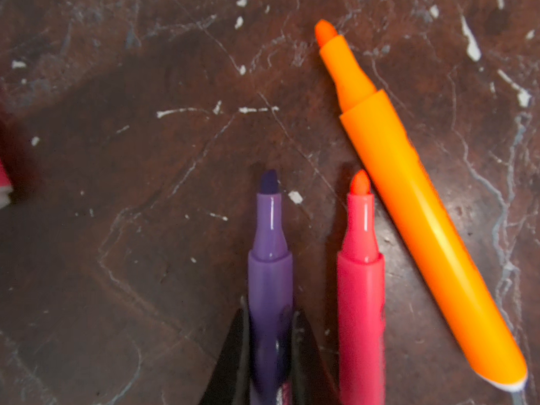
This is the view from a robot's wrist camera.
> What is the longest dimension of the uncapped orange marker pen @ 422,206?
About 12.3 centimeters
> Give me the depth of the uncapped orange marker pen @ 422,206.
About 7.9 centimeters
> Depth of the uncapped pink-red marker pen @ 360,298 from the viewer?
About 8.3 centimeters
